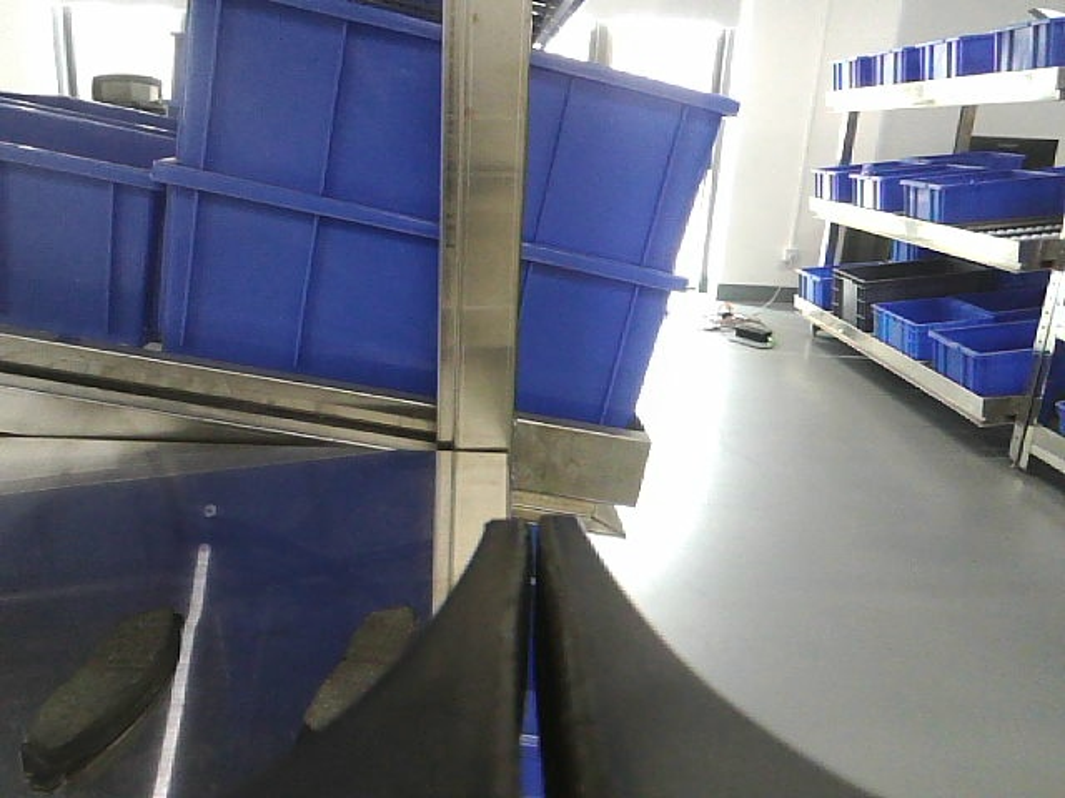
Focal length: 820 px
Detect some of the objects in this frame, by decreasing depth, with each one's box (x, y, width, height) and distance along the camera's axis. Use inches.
1. blue plastic tray: [929, 321, 109, 75]; 119.0 in
2. large blue plastic bin: [0, 91, 176, 40]; 45.9 in
3. blue plastic tray: [0, 101, 175, 67]; 36.9 in
4. blue plastic tray: [0, 143, 163, 203]; 29.4 in
5. large blue plastic bin: [155, 161, 531, 265]; 28.6 in
6. large blue plastic bin: [178, 0, 559, 271]; 27.0 in

